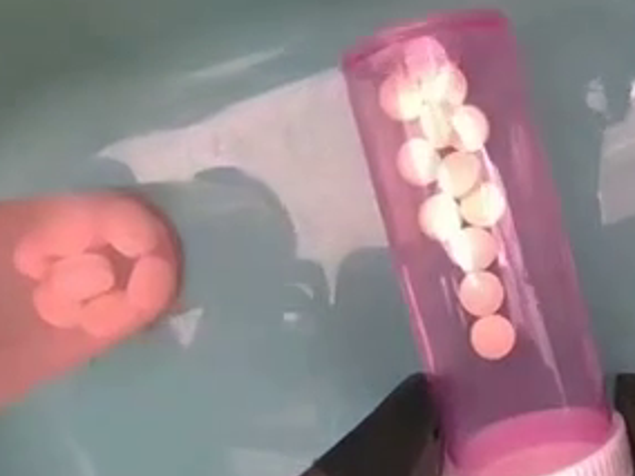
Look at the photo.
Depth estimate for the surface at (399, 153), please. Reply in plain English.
Measured from the camera, the surface at (399, 153) is 9.8 centimetres away.

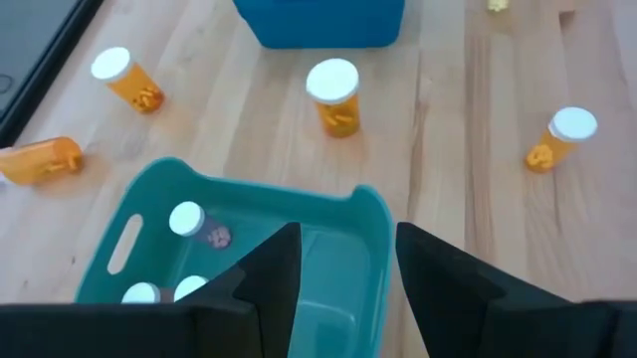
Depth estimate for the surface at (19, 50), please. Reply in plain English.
Measured from the camera, the surface at (19, 50) is 46.9 centimetres away.

